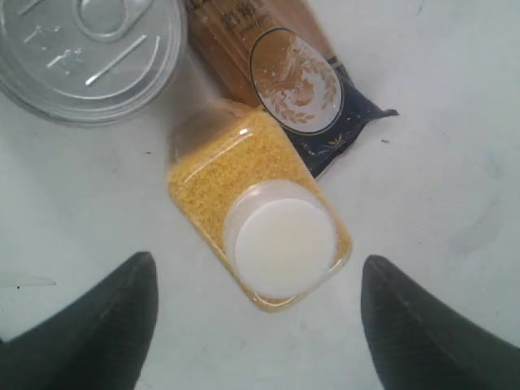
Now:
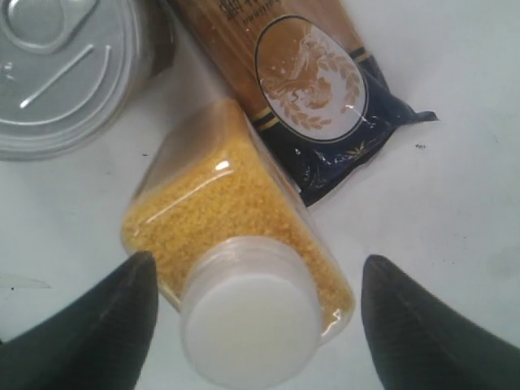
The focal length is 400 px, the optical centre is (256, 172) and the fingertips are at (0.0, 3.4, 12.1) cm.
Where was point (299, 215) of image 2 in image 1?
[306, 173]
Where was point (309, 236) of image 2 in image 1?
[316, 187]
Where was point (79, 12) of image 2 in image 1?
[138, 9]
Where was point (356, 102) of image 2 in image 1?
[334, 99]
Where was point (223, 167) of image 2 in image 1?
[248, 132]
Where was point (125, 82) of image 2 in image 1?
[172, 66]
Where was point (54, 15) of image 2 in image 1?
[116, 10]
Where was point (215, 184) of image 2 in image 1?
[243, 145]
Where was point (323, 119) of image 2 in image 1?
[308, 114]
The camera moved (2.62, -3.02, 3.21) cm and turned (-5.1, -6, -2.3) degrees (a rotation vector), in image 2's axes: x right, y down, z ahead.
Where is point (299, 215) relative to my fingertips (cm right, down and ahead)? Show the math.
In image 1: (306, 173)
Lens distortion: small
Without the rotation = (306, 173) rotated by (5.1, 6, 2.3) degrees = (350, 140)
Shift in y = 140 - 215 = -75 px
Pixels from centre = 140 - 172 = -32 px
Depth = (focal length * move down - pixels from centre * move ahead) / shift = (400 * (-3.02) - (-32) * 3.21) / (-75) = (-1208 - (-102.72)) / (-75) = -1105.28 / (-75) = 14.7 cm
Right of the camera = (x - centre x) * depth / focal length = (299 - 256) * 14.7 / 400 = 1.6 cm
Down from the camera = (y - centre y) * depth / focal length = (215 - 172) * 14.7 / 400 = 1.6 cm
Offset = (right, down, depth) - fingertips = (1.6, 1.6, 14.7) - (0.0, 3.4, 12.1) = (1.6, -1.8, 2.6) cm
Between the fingers? no
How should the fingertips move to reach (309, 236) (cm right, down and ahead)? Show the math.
In image 1: (316, 187)
Lens distortion: small
Without the rotation = (316, 187) rotated by (5.1, 6, 2.3) degrees = (360, 155)
Shift in y = 155 - 236 = -81 px
Pixels from centre = 155 - 172 = -17 px
Depth = (focal length * move down - pixels from centre * move ahead) / shift = (400 * (-3.02) - (-17) * 3.21) / (-81) = (-1208 - (-54.57)) / (-81) = -1153.43 / (-81) = 14.2 cm
Right of the camera = (x - centre x) * depth / focal length = (309 - 256) * 14.2 / 400 = 1.9 cm
Down from the camera = (y - centre y) * depth / focal length = (236 - 172) * 14.2 / 400 = 2.3 cm
Offset = (right, down, depth) - fingertips = (1.9, 2.3, 14.2) - (0.0, 3.4, 12.1) = (1.9, -1.1, 2.1) cm
Between the fingers? no
